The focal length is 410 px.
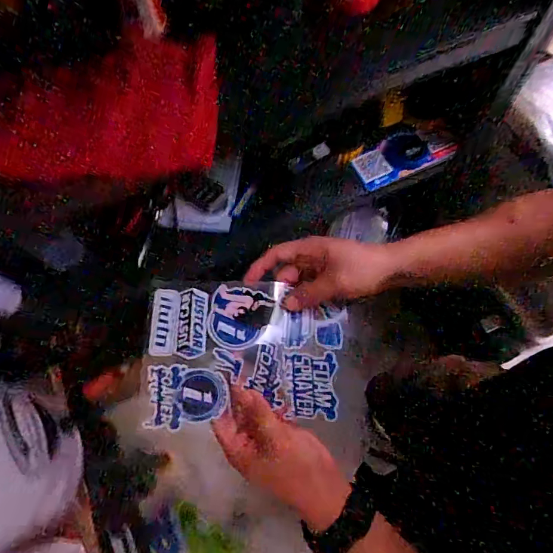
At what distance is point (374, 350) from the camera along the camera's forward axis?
0.434 metres

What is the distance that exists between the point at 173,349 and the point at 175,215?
1.430ft

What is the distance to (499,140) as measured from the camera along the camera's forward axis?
766 millimetres

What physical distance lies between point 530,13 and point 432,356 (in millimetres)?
520

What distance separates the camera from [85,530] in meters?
0.624

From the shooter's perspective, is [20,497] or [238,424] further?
[20,497]

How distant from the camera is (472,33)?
0.598 metres

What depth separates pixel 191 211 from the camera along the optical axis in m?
0.775

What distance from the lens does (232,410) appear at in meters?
0.385

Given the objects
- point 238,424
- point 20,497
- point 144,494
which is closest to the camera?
point 238,424

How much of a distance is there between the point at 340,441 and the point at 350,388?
5.3 centimetres

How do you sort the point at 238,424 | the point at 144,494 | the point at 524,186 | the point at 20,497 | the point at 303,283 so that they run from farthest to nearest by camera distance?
the point at 524,186 → the point at 144,494 → the point at 20,497 → the point at 303,283 → the point at 238,424

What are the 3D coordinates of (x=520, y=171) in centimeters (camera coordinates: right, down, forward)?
(46.9, -20.2, 78.9)

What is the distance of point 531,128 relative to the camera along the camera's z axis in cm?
74.0

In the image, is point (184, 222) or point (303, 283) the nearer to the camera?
point (303, 283)

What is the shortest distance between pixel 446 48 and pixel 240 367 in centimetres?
56.9

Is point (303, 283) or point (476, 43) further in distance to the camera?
point (476, 43)

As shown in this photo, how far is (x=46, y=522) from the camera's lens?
23.67 inches

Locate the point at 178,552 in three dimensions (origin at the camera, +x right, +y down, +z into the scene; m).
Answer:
(-0.159, 0.446, 0.664)

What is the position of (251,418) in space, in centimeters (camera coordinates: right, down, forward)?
(-2.4, 13.5, 39.0)

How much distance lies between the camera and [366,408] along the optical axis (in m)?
0.423

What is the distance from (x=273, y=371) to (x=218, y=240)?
1.488 feet

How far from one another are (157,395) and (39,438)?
0.411 m
